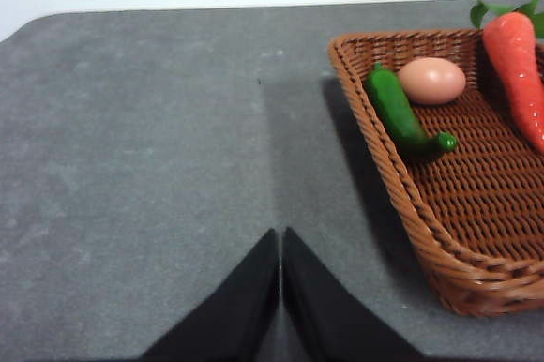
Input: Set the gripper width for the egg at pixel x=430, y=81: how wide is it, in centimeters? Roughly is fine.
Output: About 6 centimeters.
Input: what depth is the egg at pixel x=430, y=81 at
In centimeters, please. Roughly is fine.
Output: About 38 centimeters.
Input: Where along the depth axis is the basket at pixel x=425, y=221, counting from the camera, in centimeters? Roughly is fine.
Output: About 20 centimeters.
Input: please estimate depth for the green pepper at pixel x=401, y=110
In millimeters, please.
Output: About 342 millimeters.
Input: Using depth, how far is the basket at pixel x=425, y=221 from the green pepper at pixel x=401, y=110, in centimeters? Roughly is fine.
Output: About 15 centimeters.
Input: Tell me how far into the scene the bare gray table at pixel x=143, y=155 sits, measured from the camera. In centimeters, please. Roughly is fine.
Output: About 36 centimeters.
